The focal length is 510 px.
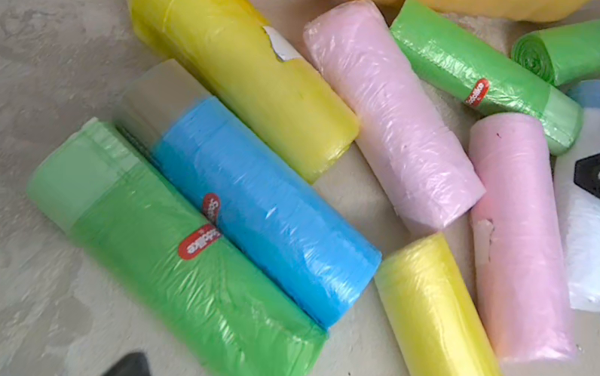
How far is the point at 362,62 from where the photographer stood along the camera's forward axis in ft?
0.95

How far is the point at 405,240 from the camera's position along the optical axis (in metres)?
0.31

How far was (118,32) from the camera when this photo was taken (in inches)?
12.07

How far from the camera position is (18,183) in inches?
10.99

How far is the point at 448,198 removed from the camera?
277mm

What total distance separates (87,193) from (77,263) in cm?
4.3

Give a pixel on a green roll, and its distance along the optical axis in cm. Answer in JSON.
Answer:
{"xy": [478, 87], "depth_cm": 31.0}

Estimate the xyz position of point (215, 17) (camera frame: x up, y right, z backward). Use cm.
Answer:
(8.6, -4.3, -27.3)

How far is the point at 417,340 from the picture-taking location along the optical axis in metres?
0.27

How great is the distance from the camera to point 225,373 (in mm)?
242

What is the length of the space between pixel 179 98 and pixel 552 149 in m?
0.23

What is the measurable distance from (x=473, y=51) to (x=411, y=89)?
0.06m

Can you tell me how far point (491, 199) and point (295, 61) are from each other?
13.7 centimetres

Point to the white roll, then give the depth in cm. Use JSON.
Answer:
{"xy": [591, 241], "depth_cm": 30.2}

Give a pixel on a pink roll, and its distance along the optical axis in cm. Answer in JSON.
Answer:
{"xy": [519, 241], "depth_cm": 28.1}

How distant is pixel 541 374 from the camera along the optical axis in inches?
12.05

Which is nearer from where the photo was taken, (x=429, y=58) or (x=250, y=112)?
(x=250, y=112)

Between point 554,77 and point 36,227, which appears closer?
point 36,227

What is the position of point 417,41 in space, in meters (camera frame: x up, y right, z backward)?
(0.086, 0.073, -0.299)

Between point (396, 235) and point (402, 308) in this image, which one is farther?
point (396, 235)
